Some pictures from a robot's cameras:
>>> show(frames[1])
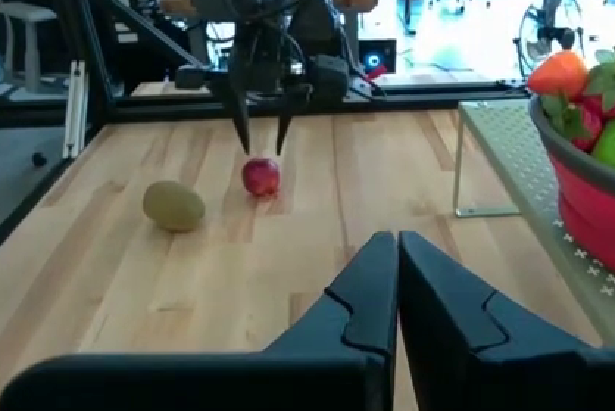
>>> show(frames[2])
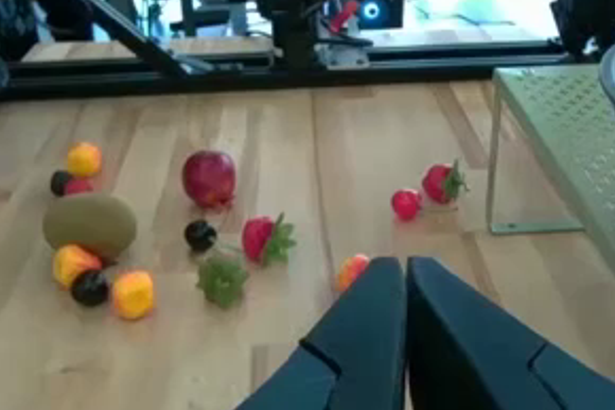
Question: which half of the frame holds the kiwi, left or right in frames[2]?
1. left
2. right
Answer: 1

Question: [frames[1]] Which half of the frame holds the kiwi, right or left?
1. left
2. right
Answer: 1

